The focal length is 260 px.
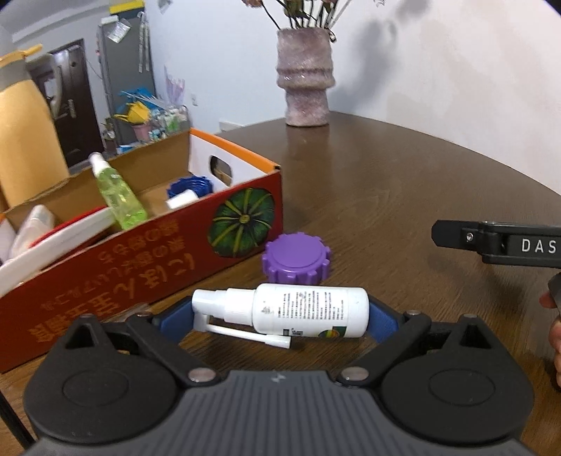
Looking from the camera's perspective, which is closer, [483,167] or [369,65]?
[483,167]

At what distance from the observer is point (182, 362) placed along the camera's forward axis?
0.064 metres

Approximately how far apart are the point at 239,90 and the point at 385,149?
3.284ft

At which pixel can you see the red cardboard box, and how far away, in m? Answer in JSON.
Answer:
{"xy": [147, 253], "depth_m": 0.160}

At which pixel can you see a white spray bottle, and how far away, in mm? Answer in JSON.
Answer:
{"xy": [298, 310], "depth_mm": 122}

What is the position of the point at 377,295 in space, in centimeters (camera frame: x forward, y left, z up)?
(18.2, -7.2, -4.6)

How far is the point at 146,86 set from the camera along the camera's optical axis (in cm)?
223.7

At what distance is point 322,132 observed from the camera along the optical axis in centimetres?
53.1

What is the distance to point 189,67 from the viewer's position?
148.3 cm

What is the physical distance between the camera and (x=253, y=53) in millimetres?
956

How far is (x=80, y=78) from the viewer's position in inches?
104.70

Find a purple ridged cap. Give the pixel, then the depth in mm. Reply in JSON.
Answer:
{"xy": [296, 260], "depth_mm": 193}

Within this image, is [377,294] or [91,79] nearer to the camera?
[377,294]

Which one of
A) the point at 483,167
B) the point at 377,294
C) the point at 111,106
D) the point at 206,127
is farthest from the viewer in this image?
the point at 111,106

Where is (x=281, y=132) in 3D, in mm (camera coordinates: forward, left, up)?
(550, -3, 225)

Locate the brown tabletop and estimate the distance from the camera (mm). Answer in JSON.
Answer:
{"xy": [403, 196], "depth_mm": 296}

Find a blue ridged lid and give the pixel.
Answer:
[191,186]

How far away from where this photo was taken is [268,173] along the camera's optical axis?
20.5 centimetres

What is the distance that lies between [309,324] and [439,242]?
110 mm

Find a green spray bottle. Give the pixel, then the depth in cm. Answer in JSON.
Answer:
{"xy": [117, 191], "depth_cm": 25.3}

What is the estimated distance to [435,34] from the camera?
1.275 ft

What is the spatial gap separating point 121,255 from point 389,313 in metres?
0.159

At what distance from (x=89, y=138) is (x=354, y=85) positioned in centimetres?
432.1
